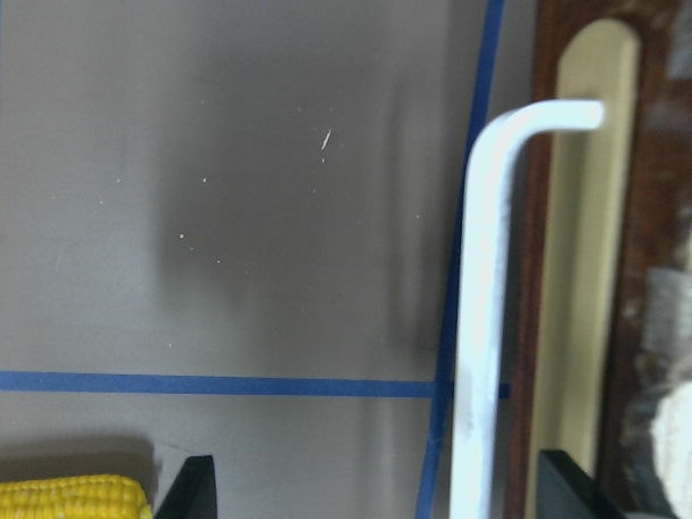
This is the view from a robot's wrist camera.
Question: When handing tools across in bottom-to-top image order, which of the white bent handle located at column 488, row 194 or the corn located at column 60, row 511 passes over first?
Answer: the corn

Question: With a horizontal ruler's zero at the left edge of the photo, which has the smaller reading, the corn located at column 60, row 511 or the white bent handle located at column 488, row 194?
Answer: the corn

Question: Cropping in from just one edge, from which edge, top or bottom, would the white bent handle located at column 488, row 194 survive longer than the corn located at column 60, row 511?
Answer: bottom

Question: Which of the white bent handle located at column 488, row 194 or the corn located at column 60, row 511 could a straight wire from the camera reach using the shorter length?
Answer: the white bent handle

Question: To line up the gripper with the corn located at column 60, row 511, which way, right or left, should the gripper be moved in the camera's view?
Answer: left

